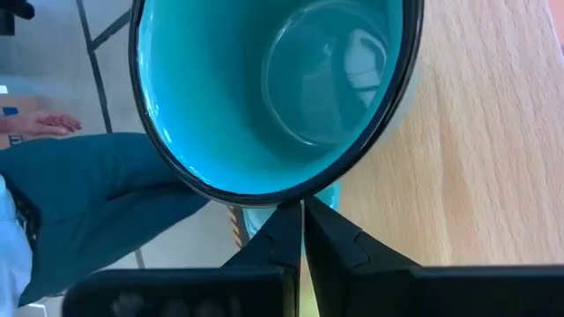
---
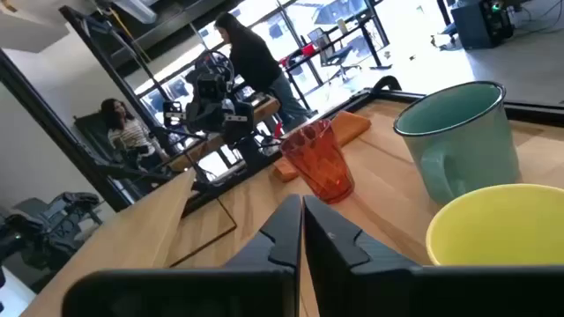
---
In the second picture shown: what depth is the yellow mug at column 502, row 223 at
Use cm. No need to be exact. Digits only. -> 19
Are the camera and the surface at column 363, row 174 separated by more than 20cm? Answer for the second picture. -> yes
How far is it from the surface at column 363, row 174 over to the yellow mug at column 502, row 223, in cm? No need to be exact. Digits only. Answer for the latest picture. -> 29
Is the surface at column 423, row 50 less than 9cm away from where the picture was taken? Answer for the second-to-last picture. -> no
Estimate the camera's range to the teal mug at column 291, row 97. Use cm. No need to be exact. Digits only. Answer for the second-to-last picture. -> 15
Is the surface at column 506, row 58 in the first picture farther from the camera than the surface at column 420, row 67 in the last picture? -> no
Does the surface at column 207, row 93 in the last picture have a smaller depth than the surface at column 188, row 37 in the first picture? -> no
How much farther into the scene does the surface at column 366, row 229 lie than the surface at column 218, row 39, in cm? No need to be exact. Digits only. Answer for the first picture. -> 4
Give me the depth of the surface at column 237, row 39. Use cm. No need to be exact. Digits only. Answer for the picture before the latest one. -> 14
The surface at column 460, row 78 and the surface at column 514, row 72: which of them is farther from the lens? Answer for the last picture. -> surface at column 460, row 78
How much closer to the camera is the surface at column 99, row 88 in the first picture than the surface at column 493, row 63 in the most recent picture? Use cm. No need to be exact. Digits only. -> 82
